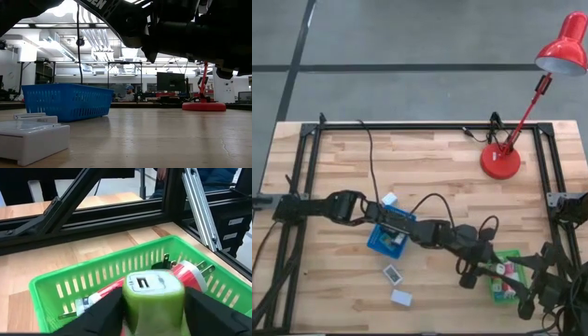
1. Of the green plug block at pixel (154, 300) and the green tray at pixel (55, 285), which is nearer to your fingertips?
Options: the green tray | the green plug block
the green plug block
